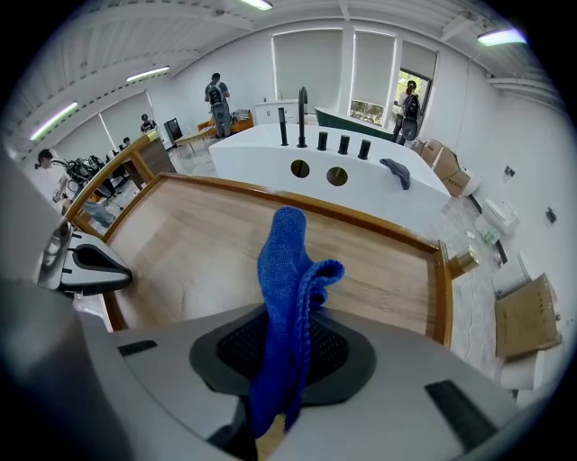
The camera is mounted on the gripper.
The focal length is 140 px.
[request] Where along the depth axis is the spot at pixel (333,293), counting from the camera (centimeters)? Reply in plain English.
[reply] Along the camera's viewing axis, the spot at pixel (333,293) is 11.8 centimeters out.
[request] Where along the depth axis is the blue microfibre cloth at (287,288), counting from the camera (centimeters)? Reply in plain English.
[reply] Along the camera's viewing axis, the blue microfibre cloth at (287,288) is 9.1 centimeters out.
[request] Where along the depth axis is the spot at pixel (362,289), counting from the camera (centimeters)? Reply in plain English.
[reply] Along the camera's viewing axis, the spot at pixel (362,289) is 11.6 centimeters out.
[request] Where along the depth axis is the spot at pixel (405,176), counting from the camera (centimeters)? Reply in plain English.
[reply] Along the camera's viewing axis, the spot at pixel (405,176) is 45.8 centimeters out.
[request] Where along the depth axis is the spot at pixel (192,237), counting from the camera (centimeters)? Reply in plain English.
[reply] Along the camera's viewing axis, the spot at pixel (192,237) is 17.2 centimeters out.
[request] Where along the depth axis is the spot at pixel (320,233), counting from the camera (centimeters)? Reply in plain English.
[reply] Along the camera's viewing axis, the spot at pixel (320,233) is 15.5 centimeters out.
